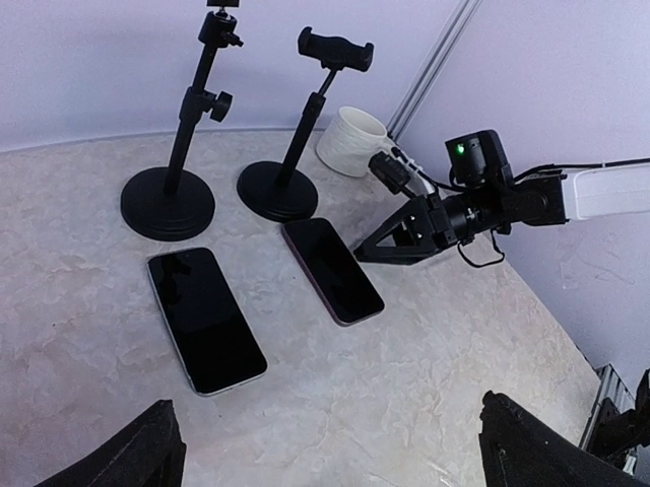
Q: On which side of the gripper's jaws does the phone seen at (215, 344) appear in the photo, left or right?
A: left
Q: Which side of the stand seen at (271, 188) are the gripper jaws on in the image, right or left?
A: right
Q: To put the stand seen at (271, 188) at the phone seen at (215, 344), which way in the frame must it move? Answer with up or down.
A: down
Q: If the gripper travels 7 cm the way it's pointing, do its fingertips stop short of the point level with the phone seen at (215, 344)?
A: yes
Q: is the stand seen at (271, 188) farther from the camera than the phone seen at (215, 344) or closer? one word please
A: farther
